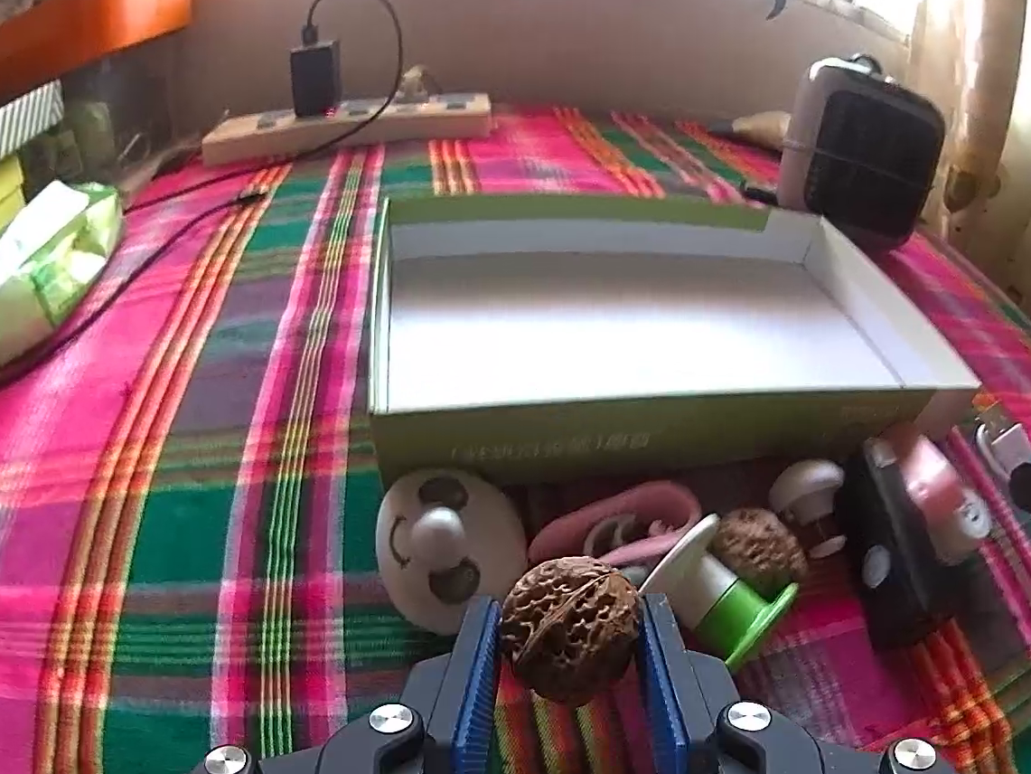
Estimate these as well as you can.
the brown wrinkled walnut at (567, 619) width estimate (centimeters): 2.9
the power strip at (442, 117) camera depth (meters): 0.381
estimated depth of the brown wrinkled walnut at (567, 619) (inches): 4.1
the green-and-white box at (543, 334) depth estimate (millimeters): 222
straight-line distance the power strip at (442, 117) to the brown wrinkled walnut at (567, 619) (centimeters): 42.8
